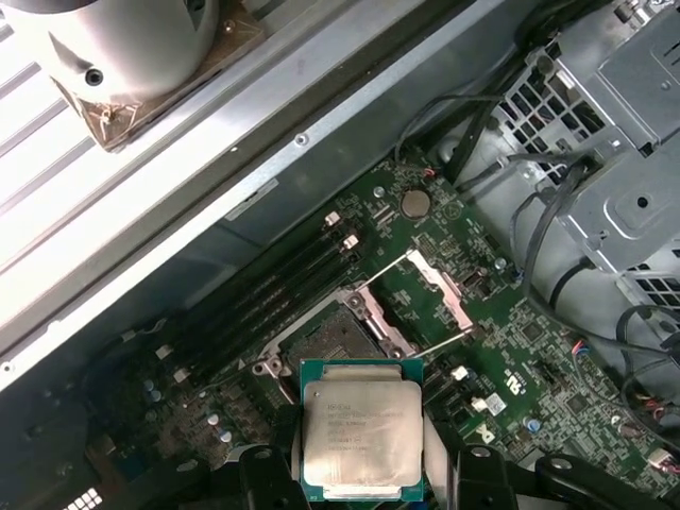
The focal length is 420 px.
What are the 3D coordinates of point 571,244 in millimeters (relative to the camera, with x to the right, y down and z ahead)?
(175, -11, 313)

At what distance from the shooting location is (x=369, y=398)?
152 mm

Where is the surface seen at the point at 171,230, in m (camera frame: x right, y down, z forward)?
(-0.062, -0.011, 0.157)

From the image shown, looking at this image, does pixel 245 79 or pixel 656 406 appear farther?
pixel 245 79

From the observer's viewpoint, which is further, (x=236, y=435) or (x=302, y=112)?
(x=236, y=435)

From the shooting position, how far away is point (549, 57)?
9.19 inches

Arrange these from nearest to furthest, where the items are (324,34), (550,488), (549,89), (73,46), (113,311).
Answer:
(550,488), (113,311), (549,89), (73,46), (324,34)

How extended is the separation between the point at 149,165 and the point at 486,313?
0.284m

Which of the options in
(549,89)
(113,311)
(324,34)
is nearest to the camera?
(113,311)

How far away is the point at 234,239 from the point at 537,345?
0.724ft

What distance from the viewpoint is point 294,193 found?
23.9cm

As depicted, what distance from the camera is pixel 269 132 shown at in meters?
0.158

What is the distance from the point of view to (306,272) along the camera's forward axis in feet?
0.991

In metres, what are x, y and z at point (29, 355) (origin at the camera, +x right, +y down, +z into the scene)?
(-0.115, 0.036, 0.155)

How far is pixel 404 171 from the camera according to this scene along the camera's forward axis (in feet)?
1.010

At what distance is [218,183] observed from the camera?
0.515 feet

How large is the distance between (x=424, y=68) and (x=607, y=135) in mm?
117

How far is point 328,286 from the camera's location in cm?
30.1

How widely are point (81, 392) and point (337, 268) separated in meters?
0.182

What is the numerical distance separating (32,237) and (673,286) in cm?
47.4

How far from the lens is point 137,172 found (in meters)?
0.337

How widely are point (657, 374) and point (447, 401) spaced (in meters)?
0.157
